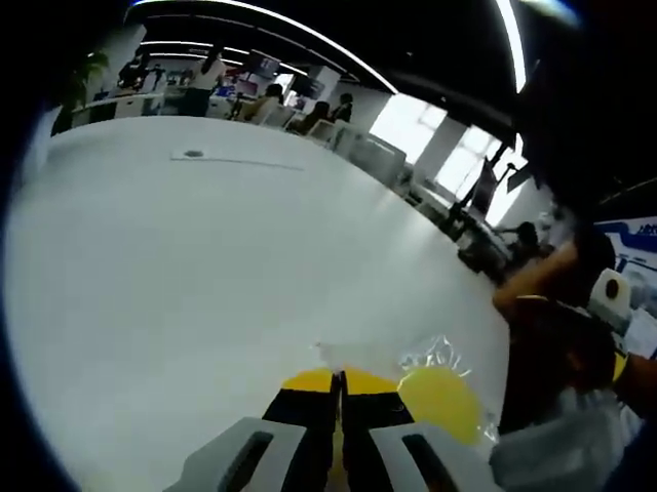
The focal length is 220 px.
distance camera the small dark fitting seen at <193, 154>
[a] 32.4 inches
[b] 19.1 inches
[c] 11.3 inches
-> [c] 11.3 inches
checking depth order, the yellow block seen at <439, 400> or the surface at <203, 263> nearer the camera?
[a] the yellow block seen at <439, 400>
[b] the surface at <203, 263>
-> [a] the yellow block seen at <439, 400>
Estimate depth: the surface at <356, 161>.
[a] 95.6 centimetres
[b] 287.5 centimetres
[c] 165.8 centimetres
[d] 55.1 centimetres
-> [a] 95.6 centimetres
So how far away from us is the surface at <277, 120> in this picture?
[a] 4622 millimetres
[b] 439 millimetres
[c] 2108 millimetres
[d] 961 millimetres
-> [c] 2108 millimetres
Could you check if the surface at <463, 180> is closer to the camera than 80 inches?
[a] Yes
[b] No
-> [b] No
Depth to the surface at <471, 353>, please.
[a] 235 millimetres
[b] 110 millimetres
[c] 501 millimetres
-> [a] 235 millimetres
